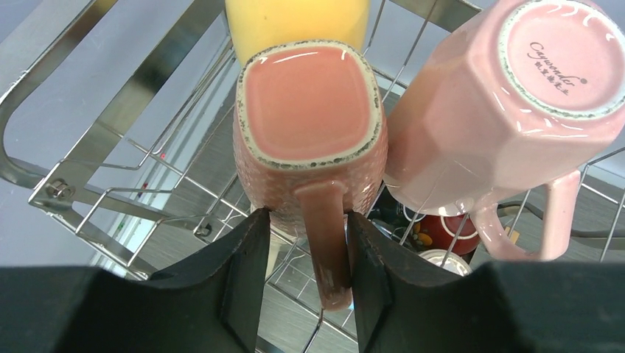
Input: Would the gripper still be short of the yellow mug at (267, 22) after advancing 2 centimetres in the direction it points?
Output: Yes.
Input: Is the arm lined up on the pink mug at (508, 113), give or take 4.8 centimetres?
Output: No.
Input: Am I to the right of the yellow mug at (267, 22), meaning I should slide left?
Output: Yes.
